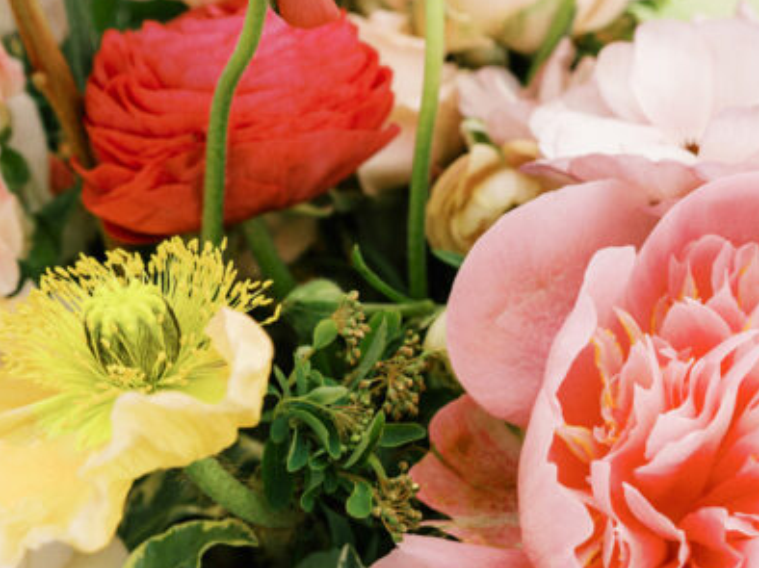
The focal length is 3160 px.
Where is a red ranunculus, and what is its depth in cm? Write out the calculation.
Location: (268, 120)
Edge pixels: (95, 149), (392, 85)
Apparent span = √((392 − 95)² + (149 − 85)²) = 304 px
True span ≈ 6.9 cm
Distance from the camera = focal length × true span / apparent span = 3160 × 6.9 / 304 = 71.7 cm
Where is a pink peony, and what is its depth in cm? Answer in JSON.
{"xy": [706, 108], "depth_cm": 73.1}
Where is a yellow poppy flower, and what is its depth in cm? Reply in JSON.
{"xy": [22, 416], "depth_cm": 68.1}
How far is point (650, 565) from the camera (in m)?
0.654
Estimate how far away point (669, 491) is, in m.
0.661
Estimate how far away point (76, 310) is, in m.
0.693
